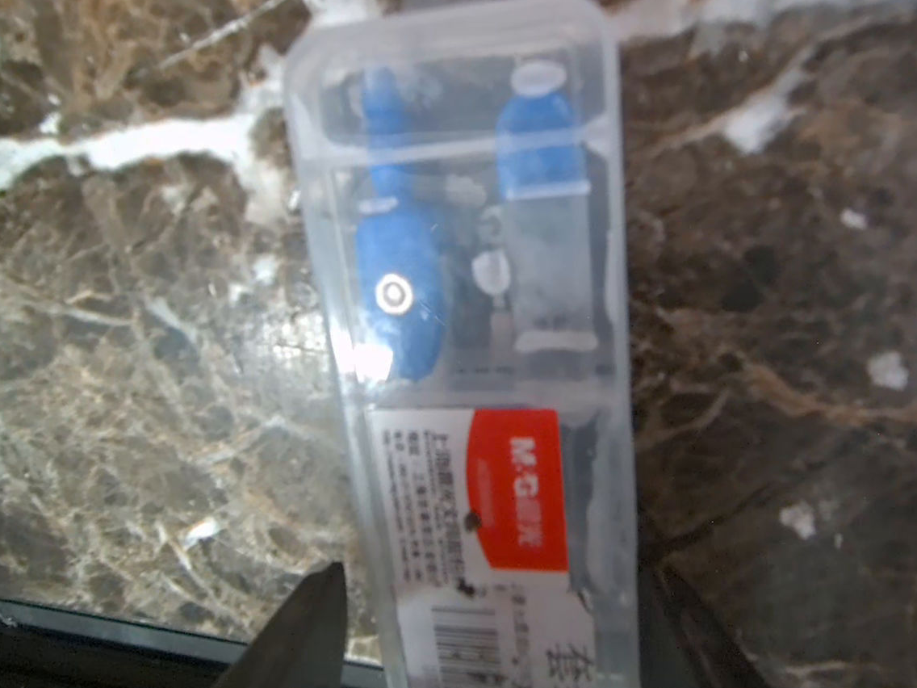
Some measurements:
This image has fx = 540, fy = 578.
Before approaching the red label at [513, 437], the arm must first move 0.1 inches right and 1.2 inches up.
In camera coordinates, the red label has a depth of 3.2 inches.
